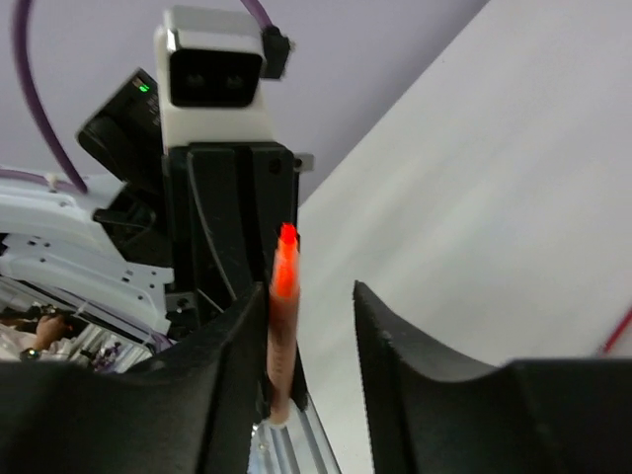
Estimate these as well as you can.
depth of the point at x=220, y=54 Approximately 167 mm.
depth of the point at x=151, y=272 Approximately 450 mm.
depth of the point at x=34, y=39 Approximately 580 mm.
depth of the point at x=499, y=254 Approximately 373 mm.
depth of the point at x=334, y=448 Approximately 374 mm.
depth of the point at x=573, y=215 Approximately 343 mm.
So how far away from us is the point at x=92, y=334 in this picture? Approximately 1179 mm.
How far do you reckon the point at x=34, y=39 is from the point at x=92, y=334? Approximately 885 mm.
